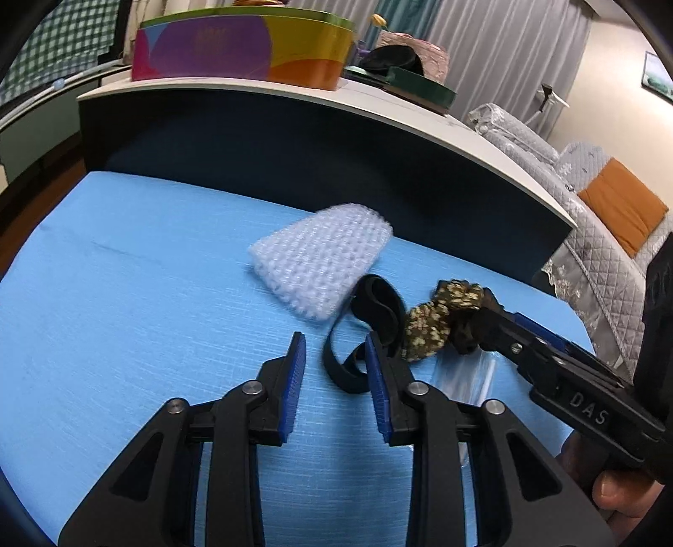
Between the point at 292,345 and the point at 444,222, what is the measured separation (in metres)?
0.175

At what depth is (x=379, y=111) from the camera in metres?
0.174

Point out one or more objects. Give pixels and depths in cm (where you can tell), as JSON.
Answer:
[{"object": "quilted grey sofa", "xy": [594, 235]}, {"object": "blue mat", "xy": [125, 294], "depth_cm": 12.1}, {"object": "green tin", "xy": [420, 84], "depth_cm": 36.3}, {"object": "raised white-topped counter", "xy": [378, 105]}, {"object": "dark floral scrunchie", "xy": [442, 316], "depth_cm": 13.7}, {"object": "black strap", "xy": [370, 319], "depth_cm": 14.4}]

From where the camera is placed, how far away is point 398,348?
0.127 metres

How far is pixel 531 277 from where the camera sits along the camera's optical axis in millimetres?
251

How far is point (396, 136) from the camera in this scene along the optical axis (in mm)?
168

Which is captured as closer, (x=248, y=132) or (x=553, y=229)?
(x=248, y=132)

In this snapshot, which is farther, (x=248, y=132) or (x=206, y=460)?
(x=248, y=132)

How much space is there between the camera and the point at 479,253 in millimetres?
233

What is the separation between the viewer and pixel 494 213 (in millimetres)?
200

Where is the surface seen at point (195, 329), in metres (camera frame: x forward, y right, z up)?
(0.125, -0.078, -0.030)

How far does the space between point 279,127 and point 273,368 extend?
0.168 meters

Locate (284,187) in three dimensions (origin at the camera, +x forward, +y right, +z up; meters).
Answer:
(0.206, -0.044, 0.073)

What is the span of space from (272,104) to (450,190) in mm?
156

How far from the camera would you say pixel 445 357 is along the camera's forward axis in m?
0.157

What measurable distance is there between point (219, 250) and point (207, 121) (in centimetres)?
11.1

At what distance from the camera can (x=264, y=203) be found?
0.699 feet
